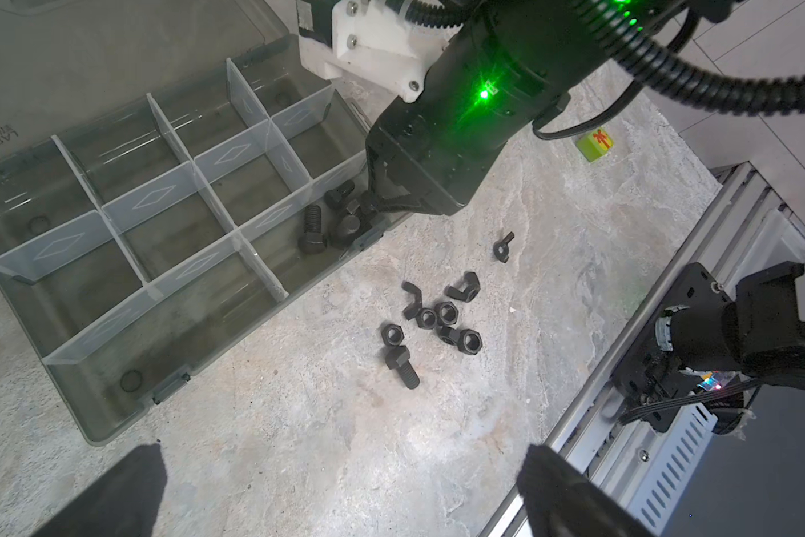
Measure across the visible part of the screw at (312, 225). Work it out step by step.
True span ≈ 4.4 cm
Endpoints: (312, 204), (312, 253)
Span in pixels = 253 − 204 = 49 px
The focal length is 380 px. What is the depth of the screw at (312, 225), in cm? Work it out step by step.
Distance = focal length × true span / span in pixels = 380 × 4.4 / 49 = 34.1 cm
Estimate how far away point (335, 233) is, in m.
0.358
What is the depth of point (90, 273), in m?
0.309
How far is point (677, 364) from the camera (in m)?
0.406
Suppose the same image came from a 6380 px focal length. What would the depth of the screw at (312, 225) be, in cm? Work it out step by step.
Distance = focal length × true span / span in pixels = 6380 × 4.4 / 49 = 572.9 cm
